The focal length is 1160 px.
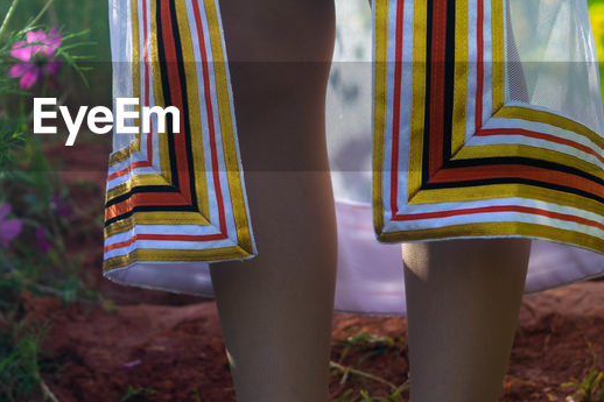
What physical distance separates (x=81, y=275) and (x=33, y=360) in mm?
424

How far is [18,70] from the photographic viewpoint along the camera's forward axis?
5.27ft

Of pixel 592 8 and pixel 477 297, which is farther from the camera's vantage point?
pixel 592 8

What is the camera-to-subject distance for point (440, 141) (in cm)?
117

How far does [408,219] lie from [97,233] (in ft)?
3.91

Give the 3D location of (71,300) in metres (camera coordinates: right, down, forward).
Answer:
(-0.38, 0.16, 1.92)

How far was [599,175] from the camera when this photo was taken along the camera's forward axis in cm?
124

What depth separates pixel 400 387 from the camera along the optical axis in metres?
1.72

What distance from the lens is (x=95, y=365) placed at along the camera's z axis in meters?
1.78

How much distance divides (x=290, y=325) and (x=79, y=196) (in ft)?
3.91

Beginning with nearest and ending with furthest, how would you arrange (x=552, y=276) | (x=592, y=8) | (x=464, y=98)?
1. (x=464, y=98)
2. (x=552, y=276)
3. (x=592, y=8)

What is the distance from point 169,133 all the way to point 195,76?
72mm

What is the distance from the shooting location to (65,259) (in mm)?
2085

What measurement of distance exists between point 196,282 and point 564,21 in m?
0.56

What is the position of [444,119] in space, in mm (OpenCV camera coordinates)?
(141, -81, 1164)

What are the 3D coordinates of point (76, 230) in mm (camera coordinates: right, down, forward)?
(-431, 56, 2212)

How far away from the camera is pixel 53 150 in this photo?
2.55m

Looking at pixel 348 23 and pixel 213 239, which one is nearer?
pixel 213 239

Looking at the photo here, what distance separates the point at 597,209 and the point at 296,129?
1.08 feet

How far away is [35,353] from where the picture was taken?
1.70 m

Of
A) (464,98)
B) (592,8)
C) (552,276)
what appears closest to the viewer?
(464,98)

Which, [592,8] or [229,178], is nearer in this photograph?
[229,178]

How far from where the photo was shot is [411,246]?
1290mm
